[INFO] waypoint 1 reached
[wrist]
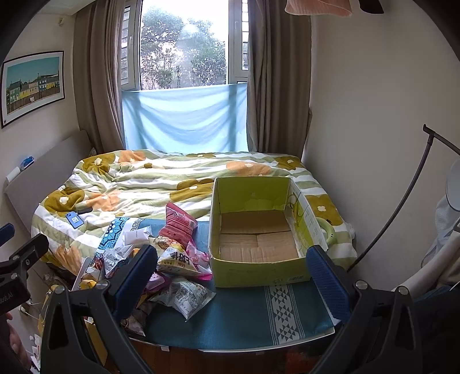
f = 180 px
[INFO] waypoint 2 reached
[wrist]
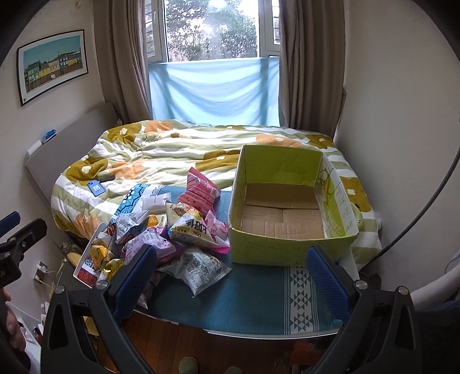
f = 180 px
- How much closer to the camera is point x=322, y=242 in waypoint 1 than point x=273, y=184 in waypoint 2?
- 8.2 in
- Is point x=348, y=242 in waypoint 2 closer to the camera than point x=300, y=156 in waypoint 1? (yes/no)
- yes
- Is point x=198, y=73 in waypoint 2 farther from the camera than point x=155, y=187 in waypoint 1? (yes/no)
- yes
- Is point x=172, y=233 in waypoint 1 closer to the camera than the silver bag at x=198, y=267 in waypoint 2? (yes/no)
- no
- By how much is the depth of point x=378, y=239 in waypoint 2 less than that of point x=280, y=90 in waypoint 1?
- 27.6 in
